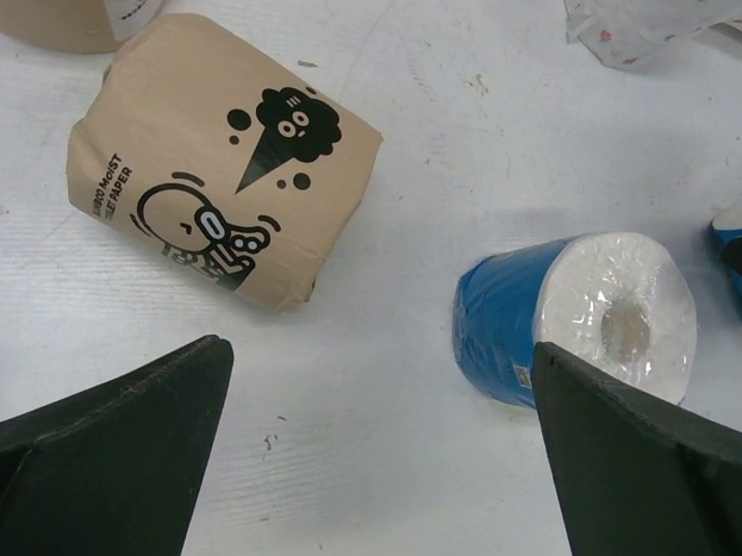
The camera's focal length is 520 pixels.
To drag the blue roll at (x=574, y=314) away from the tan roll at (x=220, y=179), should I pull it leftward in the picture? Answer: No.
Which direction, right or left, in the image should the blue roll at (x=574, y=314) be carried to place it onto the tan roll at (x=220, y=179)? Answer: Left.
